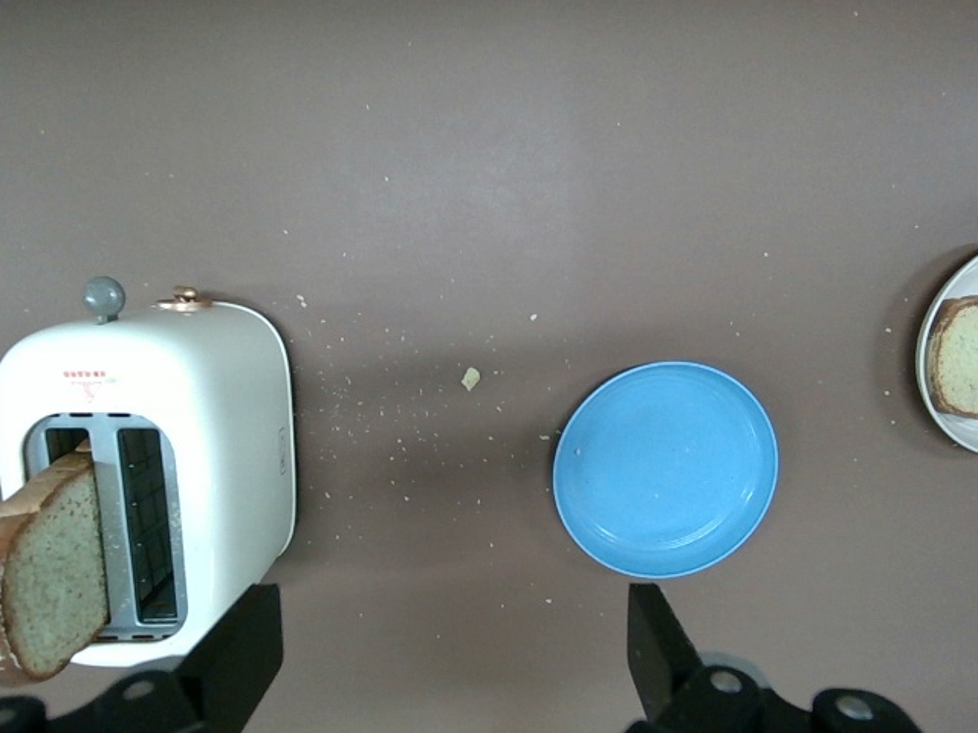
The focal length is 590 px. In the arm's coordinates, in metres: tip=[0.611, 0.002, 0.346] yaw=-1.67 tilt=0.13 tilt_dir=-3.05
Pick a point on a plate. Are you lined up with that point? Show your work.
Plate: pixel (667, 457)
Going straight down, the gripper lands at: (472, 359)
Gap right in the picture ≈ 0.172 m
Gap up in the picture ≈ -0.092 m
Picture right, in the arm's axes = (cos(yaw), sin(yaw)) = (cos(-1.67), sin(-1.67)) = (-0.099, -0.995)
Picture up, in the arm's axes = (-sin(yaw), cos(yaw)) = (0.995, -0.099)
Move = gap right × picture right + gap up × picture up = 0.172 × (-0.099, -0.995) + (-0.092) × (0.995, -0.099) = (-0.109, -0.162) m
Goal = tip + move = (0.611, 0.002) + (-0.109, -0.162) = (0.502, -0.160) m
Length of the move = √((-0.109)² + (-0.162)²) = 0.195 m
Lined up (within 0.02 m)? 0.195 ≥ 0.02, so no
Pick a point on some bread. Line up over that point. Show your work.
Bread: pixel (52, 564)
Going straight down, the gripper lands at: (472, 359)
Gap right in the picture ≈ -0.230 m
Gap up in the picture ≈ -0.071 m
Picture right, in the arm's axes = (cos(yaw), sin(yaw)) = (cos(-1.67), sin(-1.67)) = (-0.099, -0.995)
Picture up, in the arm's axes = (-sin(yaw), cos(yaw)) = (0.995, -0.099)
Move = gap right × picture right + gap up × picture up = -0.230 × (-0.099, -0.995) + (-0.071) × (0.995, -0.099) = (-0.048, 0.236) m
Goal = tip + move = (0.611, 0.002) + (-0.048, 0.236) = (0.563, 0.238) m
Length of the move = √((-0.048)² + 0.236²) = 0.241 m
Already lined up (within 0.02 m)? 0.241 ≥ 0.02, so no
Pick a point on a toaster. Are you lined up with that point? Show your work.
Toaster: pixel (174, 388)
Going straight down, the gripper lands at: (472, 359)
Gap right in the picture ≈ -0.172 m
Gap up in the picture ≈ 0.017 m (measured parallel to the ground, though from here the point appears below the landing spot)
Picture right, in the arm's axes = (cos(yaw), sin(yaw)) = (cos(-1.67), sin(-1.67)) = (-0.099, -0.995)
Picture up, in the arm's axes = (-sin(yaw), cos(yaw)) = (0.995, -0.099)
Move = gap right × picture right + gap up × picture up = -0.172 × (-0.099, -0.995) + 0.017 × (0.995, -0.099) = (0.034, 0.169) m
Goal = tip + move = (0.611, 0.002) + (0.034, 0.169) = (0.645, 0.171) m
Length of the move = √(0.034² + 0.169²) = 0.172 m
Lined up (within 0.02 m)? 0.172 ≥ 0.02, so no
